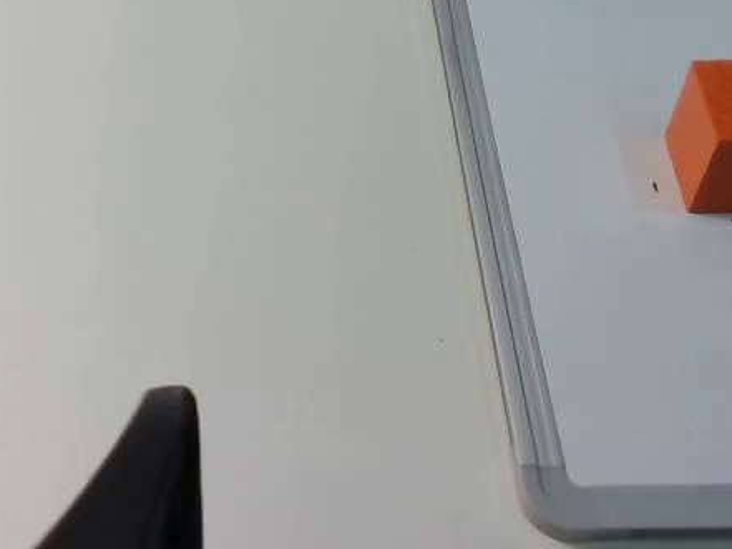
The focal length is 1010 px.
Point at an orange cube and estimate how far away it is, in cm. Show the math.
Location: (724, 136)
Opposite edges: (715, 60), (715, 213)
Size in the image = 213 - 60 = 153 px
True size: about 7.0 cm
Depth = focal length * true size / size in the image = 1010 * 7.0 / 153 = 46.2 cm
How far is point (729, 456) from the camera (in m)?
0.399
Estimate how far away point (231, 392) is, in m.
0.426
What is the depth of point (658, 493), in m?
0.390
